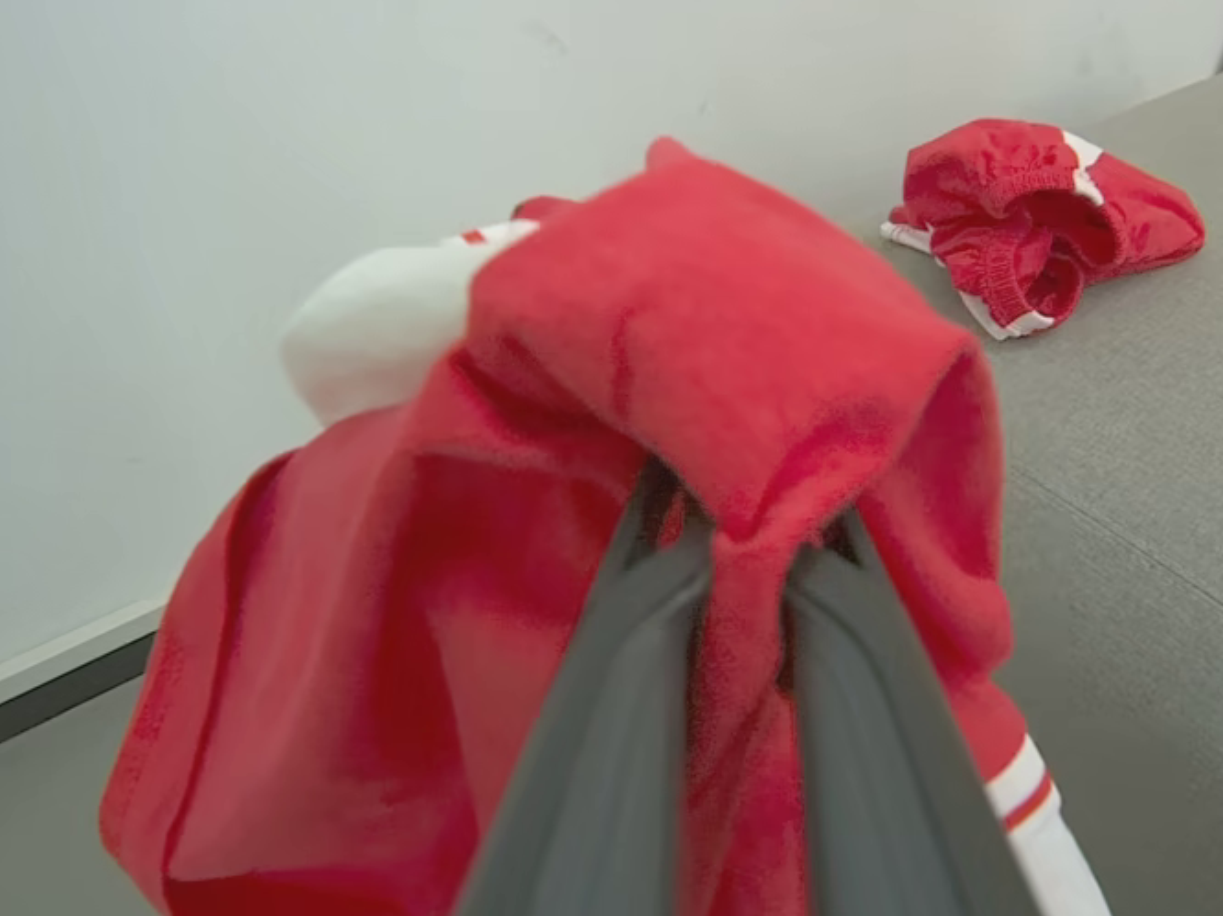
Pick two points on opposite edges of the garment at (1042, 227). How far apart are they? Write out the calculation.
Actual span ≈ 12.4 cm
Edges: (987, 120), (1079, 298)
Span in the image = √((1079 - 987)² + (298 - 120)²) = 200 px
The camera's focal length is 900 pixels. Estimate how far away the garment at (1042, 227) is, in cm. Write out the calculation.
Depth = focal length × actual span / span in the image = 900 × 12.4 / 200 = 55.8 cm
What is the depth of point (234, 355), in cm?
64.4
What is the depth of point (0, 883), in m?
0.577
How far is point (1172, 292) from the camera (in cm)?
58.0
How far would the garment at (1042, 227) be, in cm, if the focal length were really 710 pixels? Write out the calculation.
Depth = focal length × actual span / span in the image = 710 × 12.4 / 200 = 44.0 cm
